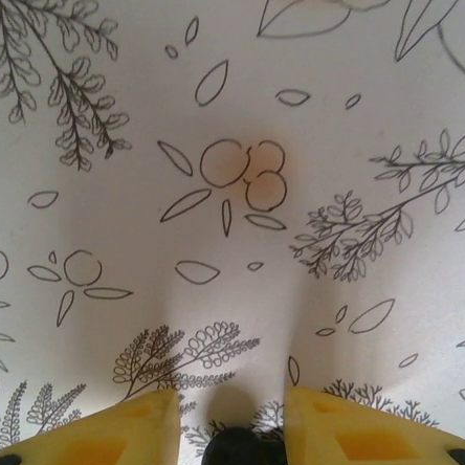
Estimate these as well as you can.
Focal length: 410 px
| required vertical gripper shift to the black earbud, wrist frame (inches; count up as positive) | -0.3 |
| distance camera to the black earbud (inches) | 3.5 |
